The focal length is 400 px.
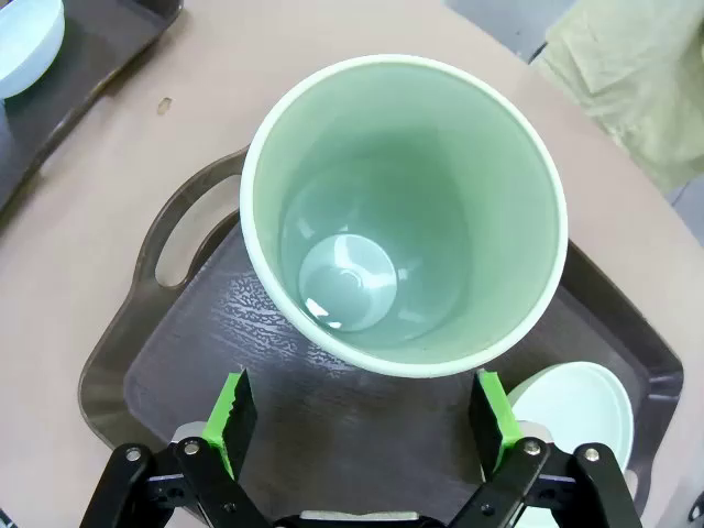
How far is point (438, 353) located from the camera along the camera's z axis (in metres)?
0.105

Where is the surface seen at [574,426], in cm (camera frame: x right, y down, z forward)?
(14.8, 10.3, 22.5)

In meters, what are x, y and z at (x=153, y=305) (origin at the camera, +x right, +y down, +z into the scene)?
(-0.124, 0.021, 0.227)

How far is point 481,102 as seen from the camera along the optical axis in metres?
0.110

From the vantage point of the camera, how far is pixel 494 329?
0.108 metres

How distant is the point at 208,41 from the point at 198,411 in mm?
283

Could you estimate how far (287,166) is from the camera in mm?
126

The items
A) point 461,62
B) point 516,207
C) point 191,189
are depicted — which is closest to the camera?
point 516,207

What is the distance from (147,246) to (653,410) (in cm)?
40.6

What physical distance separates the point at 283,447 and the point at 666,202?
16.16 inches

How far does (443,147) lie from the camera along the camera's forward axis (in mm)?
137

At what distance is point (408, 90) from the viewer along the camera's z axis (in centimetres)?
11.6

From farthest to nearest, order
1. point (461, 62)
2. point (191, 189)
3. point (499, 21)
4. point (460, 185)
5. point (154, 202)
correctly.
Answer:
point (499, 21), point (461, 62), point (154, 202), point (191, 189), point (460, 185)

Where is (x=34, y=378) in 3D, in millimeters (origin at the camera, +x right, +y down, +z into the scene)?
(-233, 78, 218)

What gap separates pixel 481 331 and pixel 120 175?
0.262m

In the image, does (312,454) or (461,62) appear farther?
(461,62)

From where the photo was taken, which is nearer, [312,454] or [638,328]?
[312,454]

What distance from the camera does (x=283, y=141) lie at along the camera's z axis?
0.108 meters

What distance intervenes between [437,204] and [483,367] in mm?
141

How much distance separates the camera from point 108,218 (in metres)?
0.244

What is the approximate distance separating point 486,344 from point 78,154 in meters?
0.308

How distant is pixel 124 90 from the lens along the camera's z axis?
0.260m
